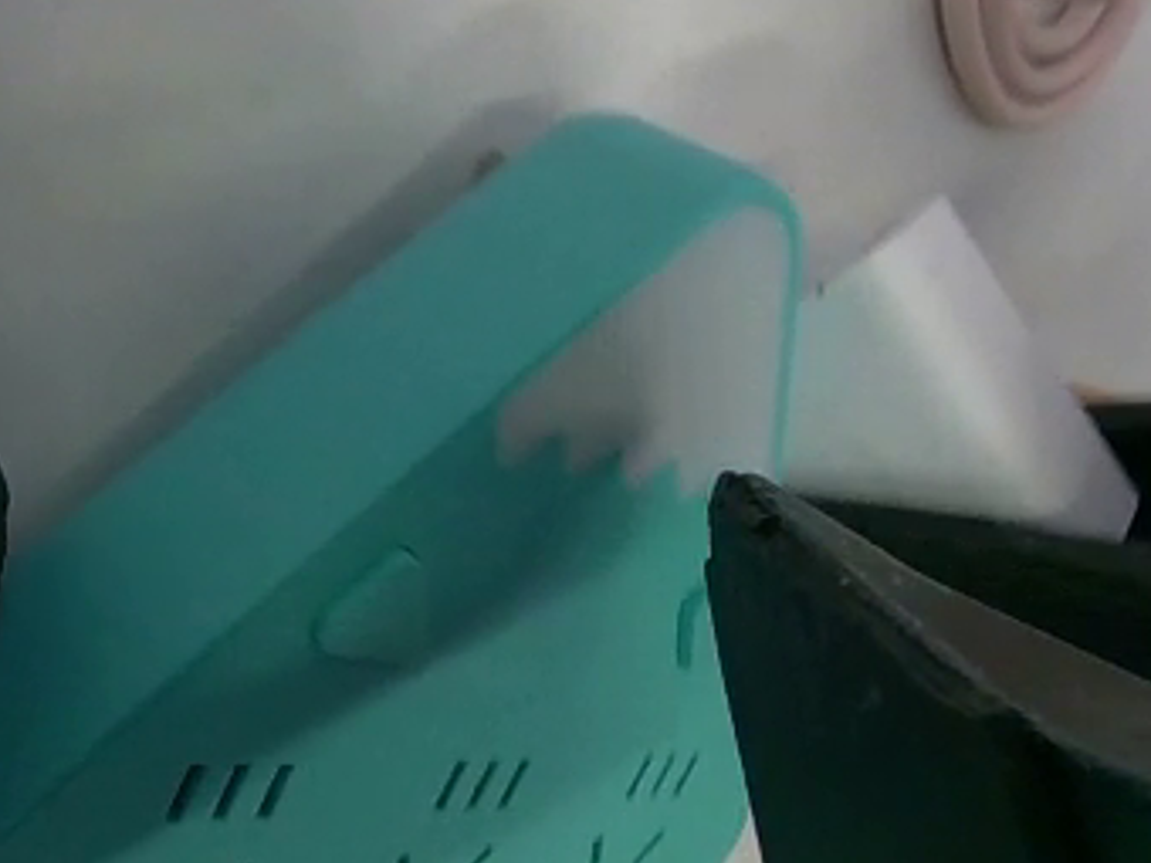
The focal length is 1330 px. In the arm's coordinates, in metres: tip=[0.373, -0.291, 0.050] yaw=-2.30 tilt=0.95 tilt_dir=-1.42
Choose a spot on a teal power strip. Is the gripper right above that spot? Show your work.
Teal power strip: pixel (353, 685)
Going straight down, the gripper lands at: (352, 494)
Gap right in the image ≈ 0.000 m
Gap up in the image ≈ -0.023 m
Image right, in the arm's axes = (cos(yaw), sin(yaw)) = (cos(-2.30), sin(-2.30)) = (-0.666, -0.746)
Image up, in the arm's axes = (-sin(yaw), cos(yaw)) = (0.746, -0.666)
Move = gap right × image right + gap up × image up = 0.000 × (-0.666, -0.746) + (-0.023) × (0.746, -0.666) = (-0.017, 0.015) m
Goal = tip + move = (0.373, -0.291) + (-0.017, 0.015) = (0.356, -0.276) m
Distance to move = √((-0.017)² + 0.015²) = 0.023 m
Lined up (within 0.02 m)? 0.023 ≥ 0.02, so no
